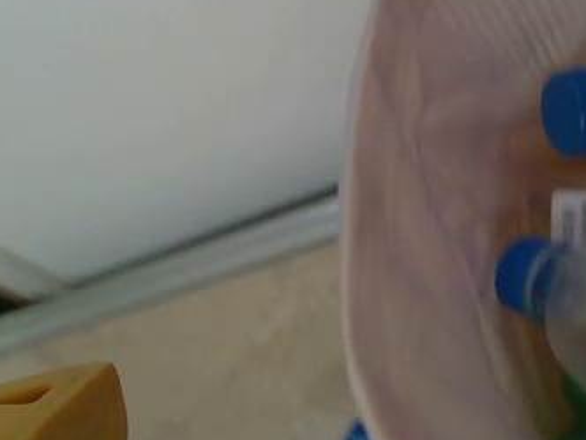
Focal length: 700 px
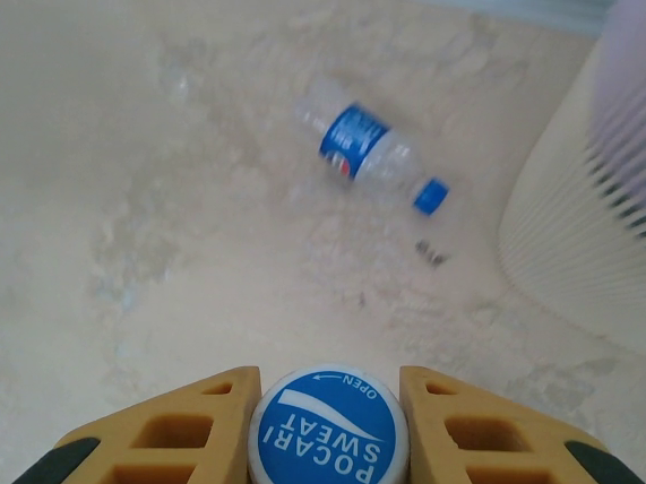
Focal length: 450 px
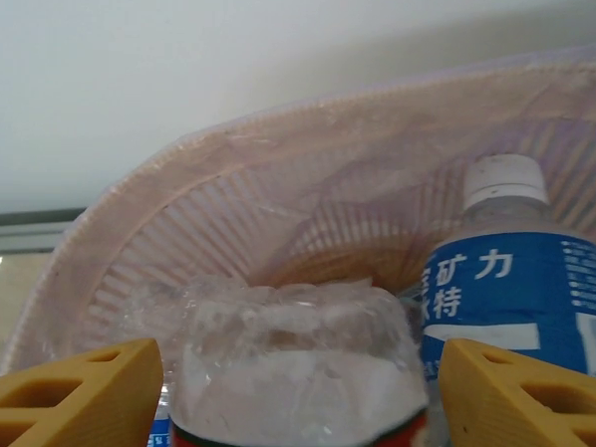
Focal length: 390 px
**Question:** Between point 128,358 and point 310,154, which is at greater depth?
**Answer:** point 310,154

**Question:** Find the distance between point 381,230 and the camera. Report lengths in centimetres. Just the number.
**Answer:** 21.5

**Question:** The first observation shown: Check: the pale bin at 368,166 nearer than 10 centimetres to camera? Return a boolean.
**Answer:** false

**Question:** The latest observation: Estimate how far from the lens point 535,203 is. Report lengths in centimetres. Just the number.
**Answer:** 15.7

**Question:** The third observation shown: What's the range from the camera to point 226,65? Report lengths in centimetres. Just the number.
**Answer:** 35.8

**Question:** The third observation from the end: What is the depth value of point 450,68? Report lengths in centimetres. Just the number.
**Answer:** 27.0

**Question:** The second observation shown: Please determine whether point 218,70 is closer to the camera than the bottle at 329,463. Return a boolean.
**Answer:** false

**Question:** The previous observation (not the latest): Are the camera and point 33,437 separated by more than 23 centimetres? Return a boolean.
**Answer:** true

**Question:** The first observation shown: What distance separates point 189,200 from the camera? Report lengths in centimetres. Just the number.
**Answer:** 73.6

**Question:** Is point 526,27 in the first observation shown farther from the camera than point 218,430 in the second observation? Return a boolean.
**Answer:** true

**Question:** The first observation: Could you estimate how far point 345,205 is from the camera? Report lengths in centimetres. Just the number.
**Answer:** 20.6

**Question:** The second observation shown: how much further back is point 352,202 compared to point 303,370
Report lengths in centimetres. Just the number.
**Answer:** 33.4

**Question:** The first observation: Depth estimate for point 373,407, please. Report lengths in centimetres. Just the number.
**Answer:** 17.3

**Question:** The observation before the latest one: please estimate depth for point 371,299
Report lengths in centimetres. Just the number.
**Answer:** 39.3

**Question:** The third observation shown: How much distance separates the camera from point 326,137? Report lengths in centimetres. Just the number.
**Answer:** 15.0

